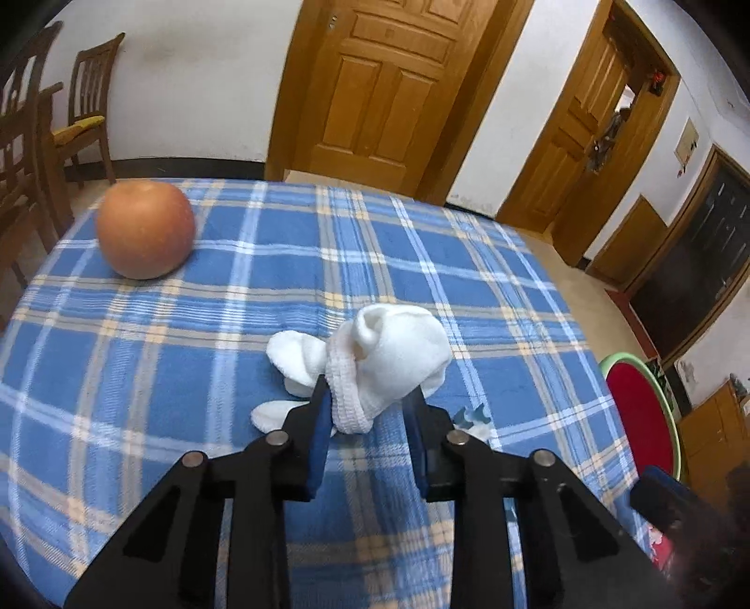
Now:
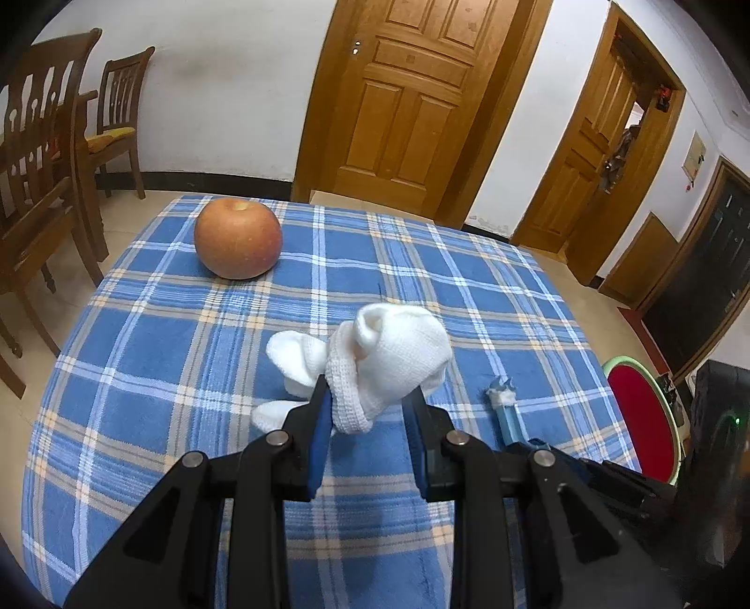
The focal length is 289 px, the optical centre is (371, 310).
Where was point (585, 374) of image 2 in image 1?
[584, 382]
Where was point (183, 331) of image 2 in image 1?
[82, 347]
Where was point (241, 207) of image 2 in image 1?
[144, 191]
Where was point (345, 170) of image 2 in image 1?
[321, 148]
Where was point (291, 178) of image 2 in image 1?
[263, 158]
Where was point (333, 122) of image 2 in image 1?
[308, 99]
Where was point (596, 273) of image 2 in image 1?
[584, 254]
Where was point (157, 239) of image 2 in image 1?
[81, 236]
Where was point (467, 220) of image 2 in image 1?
[448, 199]
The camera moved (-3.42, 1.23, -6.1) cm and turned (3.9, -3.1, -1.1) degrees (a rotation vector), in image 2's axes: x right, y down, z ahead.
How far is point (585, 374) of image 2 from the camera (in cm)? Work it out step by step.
In image 1: (584, 382)
Lens distortion: too large to triangulate
Depth by eye ≈ 25.3 cm
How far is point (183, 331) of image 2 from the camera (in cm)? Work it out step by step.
In image 1: (82, 347)
Lens distortion: too large to triangulate
Depth by eye ≈ 17.7 cm
